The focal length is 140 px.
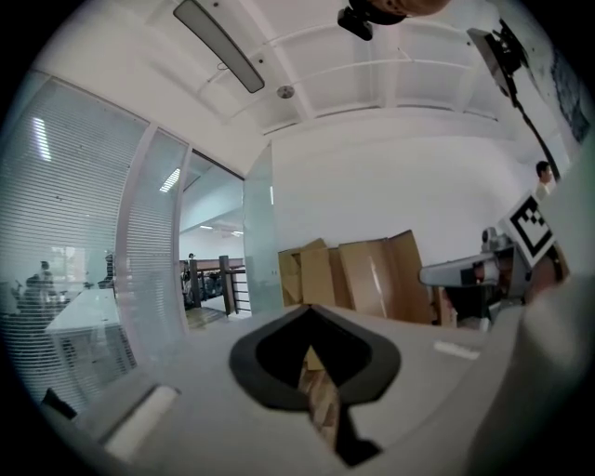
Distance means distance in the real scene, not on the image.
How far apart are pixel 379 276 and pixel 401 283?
0.969 feet

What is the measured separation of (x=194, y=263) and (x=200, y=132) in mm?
3017

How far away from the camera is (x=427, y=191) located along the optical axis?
124.1cm

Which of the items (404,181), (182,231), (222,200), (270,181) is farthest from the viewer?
(182,231)

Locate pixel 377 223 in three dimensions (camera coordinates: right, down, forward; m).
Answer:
(0.807, -0.124, 1.408)

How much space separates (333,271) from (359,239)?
471 mm

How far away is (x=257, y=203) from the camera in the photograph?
1364 mm

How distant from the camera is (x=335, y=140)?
177.0 centimetres

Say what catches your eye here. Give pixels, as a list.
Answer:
- glass door (259, 236)

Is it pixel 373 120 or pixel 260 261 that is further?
pixel 373 120

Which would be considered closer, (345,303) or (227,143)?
(345,303)

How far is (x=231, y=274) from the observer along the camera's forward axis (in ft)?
7.682

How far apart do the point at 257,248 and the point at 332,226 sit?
2.784 ft

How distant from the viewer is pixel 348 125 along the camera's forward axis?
5.734ft

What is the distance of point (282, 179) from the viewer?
1.945m

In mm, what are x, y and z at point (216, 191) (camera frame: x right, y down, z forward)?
(-1898, -958, 2671)

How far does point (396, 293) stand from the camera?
1206 millimetres

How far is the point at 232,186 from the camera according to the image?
8.157 feet
